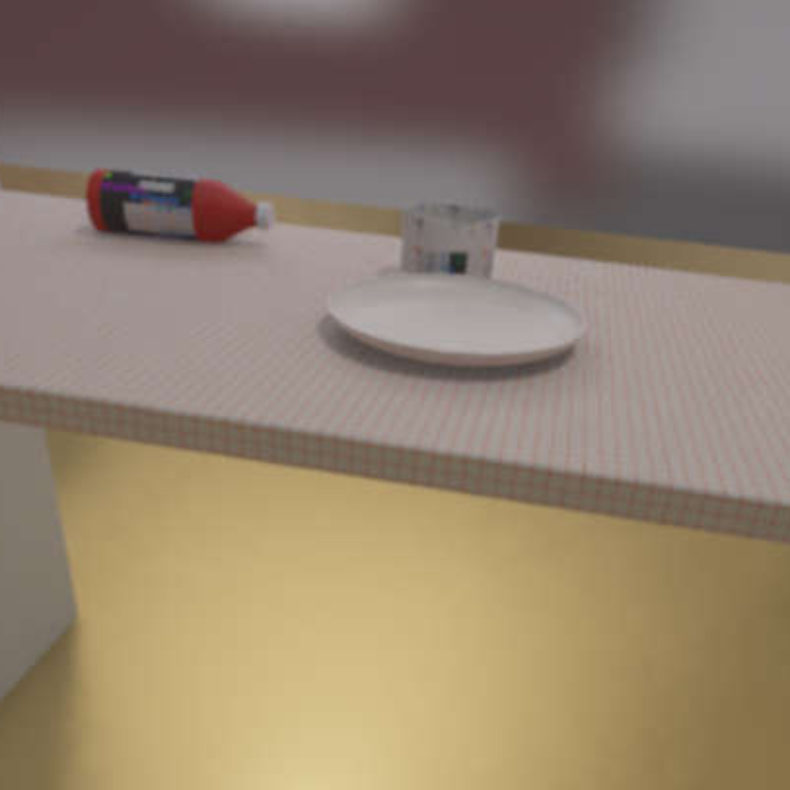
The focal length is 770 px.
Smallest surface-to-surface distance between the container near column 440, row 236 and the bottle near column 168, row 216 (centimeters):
17.0 centimeters
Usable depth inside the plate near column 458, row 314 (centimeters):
1.8 centimeters
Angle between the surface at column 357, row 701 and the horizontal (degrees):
0°
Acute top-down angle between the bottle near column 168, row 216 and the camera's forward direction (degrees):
84°
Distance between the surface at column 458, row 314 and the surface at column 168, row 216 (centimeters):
37.7 centimeters
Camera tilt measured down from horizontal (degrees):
23°
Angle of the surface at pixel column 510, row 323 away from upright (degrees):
90°
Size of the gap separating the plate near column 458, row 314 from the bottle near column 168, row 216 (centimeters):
21.2 centimeters
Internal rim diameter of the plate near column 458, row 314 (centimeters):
22.0 centimeters
